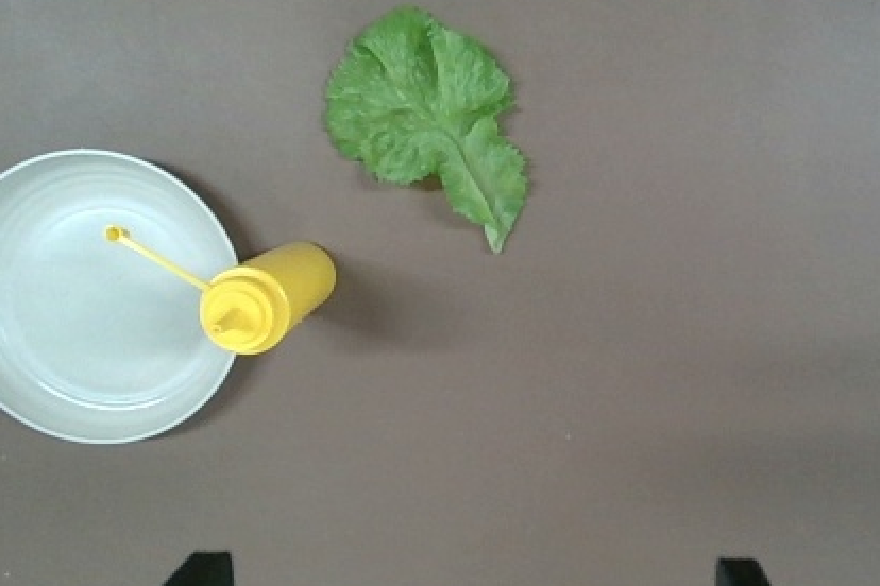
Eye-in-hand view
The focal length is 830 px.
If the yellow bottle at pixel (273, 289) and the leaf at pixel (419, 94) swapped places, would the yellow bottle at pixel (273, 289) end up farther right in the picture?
Yes

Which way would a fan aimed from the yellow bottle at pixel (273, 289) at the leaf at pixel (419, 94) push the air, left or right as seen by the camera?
Right

